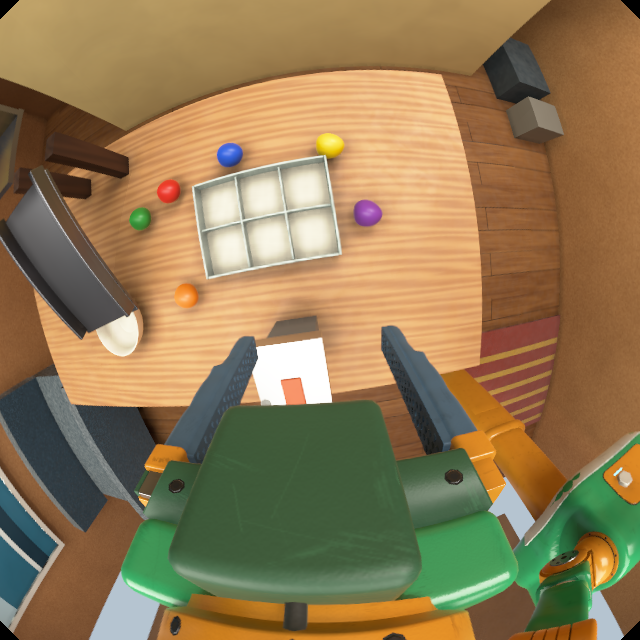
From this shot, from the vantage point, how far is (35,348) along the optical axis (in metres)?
1.104

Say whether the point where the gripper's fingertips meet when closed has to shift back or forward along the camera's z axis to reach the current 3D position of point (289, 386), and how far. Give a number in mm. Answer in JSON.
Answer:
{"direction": "forward", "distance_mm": 146}

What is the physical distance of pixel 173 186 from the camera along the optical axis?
1.158 ft

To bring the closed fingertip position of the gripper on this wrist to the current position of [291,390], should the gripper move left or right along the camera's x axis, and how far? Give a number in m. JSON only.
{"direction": "left", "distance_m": 0.034}

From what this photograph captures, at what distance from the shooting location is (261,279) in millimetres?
432

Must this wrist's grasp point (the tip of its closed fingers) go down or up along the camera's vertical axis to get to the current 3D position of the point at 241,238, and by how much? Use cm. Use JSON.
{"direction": "up", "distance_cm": 14.9}

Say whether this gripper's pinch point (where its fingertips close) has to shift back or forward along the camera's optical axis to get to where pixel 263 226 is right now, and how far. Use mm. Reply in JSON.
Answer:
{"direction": "forward", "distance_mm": 236}

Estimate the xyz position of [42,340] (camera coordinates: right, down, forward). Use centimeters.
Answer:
(-205.9, 15.2, 118.2)

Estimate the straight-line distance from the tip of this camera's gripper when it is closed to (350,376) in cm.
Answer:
32.8

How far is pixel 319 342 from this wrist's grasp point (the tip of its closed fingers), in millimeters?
134

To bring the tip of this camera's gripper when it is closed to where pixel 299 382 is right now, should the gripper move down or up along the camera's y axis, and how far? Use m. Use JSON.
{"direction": "down", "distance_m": 0.061}

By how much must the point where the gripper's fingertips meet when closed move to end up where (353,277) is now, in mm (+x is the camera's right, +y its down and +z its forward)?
(56, -85, 262)

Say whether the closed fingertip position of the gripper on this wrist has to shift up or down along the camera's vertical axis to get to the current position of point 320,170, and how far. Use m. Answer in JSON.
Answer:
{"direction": "up", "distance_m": 0.255}

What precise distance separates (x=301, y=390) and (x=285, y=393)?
0.021 m

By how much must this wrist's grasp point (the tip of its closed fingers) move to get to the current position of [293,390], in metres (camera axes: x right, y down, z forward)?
(-0.031, 0.072, 0.147)

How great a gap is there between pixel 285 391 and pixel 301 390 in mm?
20

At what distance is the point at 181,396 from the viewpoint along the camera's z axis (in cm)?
49.6

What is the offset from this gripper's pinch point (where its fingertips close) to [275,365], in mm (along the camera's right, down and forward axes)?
(-52, 40, 141)

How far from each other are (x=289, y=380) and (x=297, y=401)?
0.031 metres

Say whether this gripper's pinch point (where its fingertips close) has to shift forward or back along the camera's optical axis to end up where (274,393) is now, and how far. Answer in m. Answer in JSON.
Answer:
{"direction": "forward", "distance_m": 0.152}
